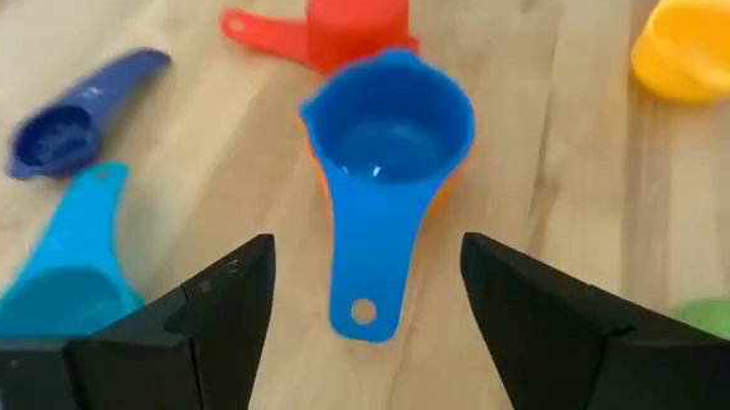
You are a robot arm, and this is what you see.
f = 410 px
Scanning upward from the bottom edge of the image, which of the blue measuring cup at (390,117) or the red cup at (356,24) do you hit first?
The blue measuring cup
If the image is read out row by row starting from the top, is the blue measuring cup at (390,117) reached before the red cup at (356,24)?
No
